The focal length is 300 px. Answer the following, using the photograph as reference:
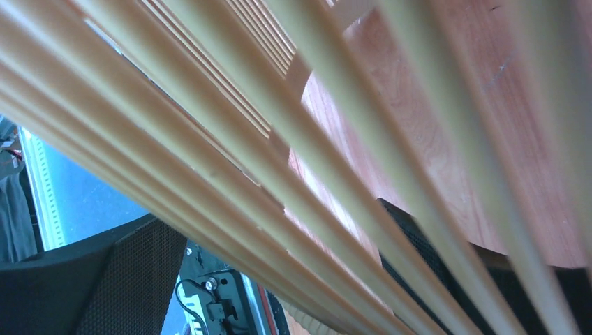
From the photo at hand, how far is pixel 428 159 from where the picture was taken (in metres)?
0.21

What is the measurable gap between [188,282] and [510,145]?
354mm

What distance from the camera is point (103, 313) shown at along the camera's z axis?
0.08 meters

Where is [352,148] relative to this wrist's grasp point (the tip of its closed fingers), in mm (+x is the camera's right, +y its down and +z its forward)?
(54, -34, 96)

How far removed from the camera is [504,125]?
188mm

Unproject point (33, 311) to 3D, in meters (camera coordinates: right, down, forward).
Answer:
(-0.052, 0.029, 0.060)

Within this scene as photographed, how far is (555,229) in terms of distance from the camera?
0.18 metres

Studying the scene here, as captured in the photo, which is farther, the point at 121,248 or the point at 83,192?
the point at 83,192

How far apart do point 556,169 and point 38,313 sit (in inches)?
9.41

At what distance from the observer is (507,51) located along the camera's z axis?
18.4cm

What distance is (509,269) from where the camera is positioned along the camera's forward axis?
0.201 feet

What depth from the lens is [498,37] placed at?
186mm

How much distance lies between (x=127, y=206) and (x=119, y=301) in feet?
1.31

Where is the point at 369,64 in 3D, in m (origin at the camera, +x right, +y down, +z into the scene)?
(0.059, -0.078, 0.231)

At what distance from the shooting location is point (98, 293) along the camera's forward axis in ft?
0.26

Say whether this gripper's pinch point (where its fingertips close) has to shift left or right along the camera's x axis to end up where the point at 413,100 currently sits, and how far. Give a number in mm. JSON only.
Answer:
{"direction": "right", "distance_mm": 93}

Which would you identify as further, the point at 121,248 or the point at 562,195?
the point at 562,195

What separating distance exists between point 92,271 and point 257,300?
0.902 feet

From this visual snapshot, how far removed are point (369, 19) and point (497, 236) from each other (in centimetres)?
17.8

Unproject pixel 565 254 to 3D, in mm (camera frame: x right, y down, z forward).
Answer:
(161, 53, 177)

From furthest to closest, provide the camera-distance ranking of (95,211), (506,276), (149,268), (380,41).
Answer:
(95,211), (380,41), (149,268), (506,276)

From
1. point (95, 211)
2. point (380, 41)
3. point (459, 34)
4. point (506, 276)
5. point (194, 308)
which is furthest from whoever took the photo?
point (95, 211)

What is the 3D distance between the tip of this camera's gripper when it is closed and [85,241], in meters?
0.08

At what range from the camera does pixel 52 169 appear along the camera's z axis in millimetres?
585

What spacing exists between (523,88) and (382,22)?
104 mm

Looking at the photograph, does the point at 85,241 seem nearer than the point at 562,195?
Yes

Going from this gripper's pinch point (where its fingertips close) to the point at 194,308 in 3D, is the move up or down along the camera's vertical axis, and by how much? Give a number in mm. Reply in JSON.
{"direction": "down", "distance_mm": 158}
